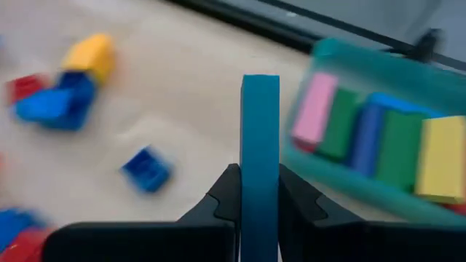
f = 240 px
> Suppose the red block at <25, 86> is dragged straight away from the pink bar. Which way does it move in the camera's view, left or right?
Left
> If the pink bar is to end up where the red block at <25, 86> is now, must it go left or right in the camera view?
Left
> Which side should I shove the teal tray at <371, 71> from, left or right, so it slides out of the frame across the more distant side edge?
Right
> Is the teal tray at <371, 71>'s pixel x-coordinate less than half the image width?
No
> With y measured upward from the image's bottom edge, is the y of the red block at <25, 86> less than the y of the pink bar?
No
